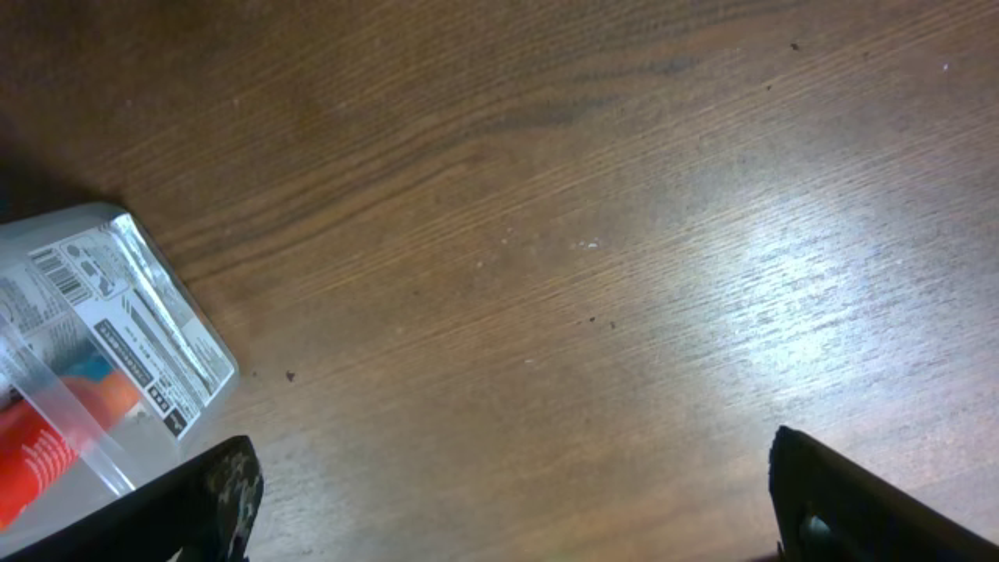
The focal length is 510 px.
### If this photo were flipped left-to-right, on which side would the orange bottle at (31, 453) appear, right or left?
Right.

### Going by the picture, should the container at (135, 319) be shifted left or right to make it less off-centre?
Right.

